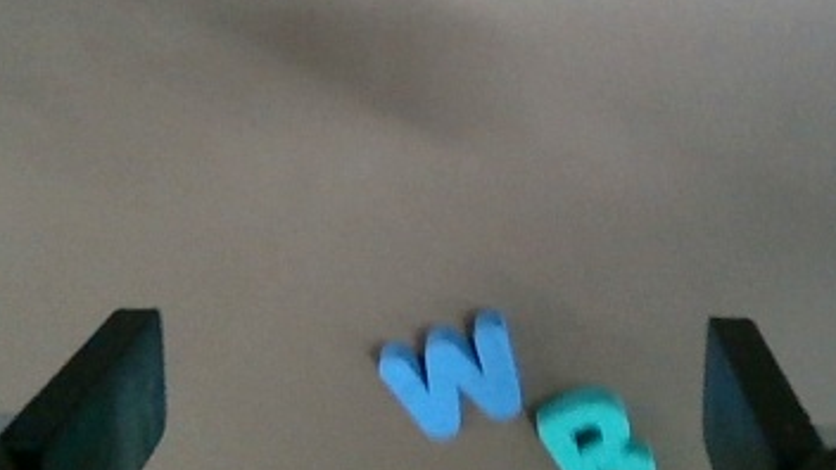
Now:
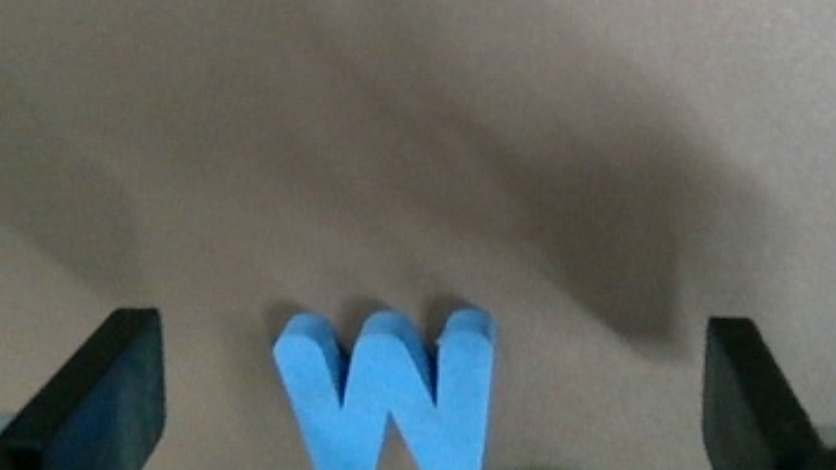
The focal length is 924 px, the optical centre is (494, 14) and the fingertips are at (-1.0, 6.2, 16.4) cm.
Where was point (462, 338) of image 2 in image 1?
[487, 329]
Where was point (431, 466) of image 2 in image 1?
[491, 408]
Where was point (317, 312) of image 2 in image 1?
[397, 341]
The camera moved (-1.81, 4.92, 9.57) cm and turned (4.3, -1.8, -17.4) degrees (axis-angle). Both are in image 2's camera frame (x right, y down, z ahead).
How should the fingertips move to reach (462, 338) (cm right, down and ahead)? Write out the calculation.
Same point in image 1: (487, 329)
Lens distortion: small
Without the rotation = (487, 329) rotated by (-4.3, 1.8, 17.4) degrees = (409, 394)
Parallax in y = 394 - 338 = 56 px
Pixels from centre = 394 - 14 = 380 px
Depth = (focal length · move down - pixels from centre · move ahead) / parallax = (924 · 4.92 - 380 · 9.57) / 56 = (4546.08 - 3636.6) / 56 = 909.48 / 56 = 16.2 cm
Right of the camera = (x - centre x) · depth / focal length = (462 - 494) · 16.2 / 924 = -0.6 cm
Down from the camera = (y - centre y) · depth / focal length = (338 - 14) · 16.2 / 924 = 5.7 cm
From the fingertips = (right, down, depth) - fingertips = (-0.6, 5.7, 16.2) - (-1.0, 6.2, 16.4) = (0.4, -0.5, -0.2) cm
Is that point where the fingertips would close? yes
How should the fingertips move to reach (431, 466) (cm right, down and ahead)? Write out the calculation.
Same point in image 1: (491, 408)
Lens distortion: small
Without the rotation = (491, 408) rotated by (-4.3, 1.8, 17.4) degrees = (388, 476)
Parallax in x = 388 - 431 = -43 px
Pixels from centre = 388 - 494 = -106 px
Depth = (focal length · move right - pixels from centre · move ahead) / parallax = (924 · (-1.81) - (-106) · 9.57) / (-43) = (-1672.44 - (-1014.42)) / (-43) = -658.02 / (-43) = 15.3 cm
Right of the camera = (x - centre x) · depth / focal length = (431 - 494) · 15.3 / 924 = -1.0 cm
Down from the camera = (y - centre y) · depth / focal length = (466 - 14) · 15.3 / 924 = 7.5 cm
From the fingertips = (right, down, depth) - fingertips = (-1.0, 7.5, 15.3) - (-1.0, 6.2, 16.4) = (0.0, 1.3, -1.1) cm
Is that point where the fingertips would close? maybe
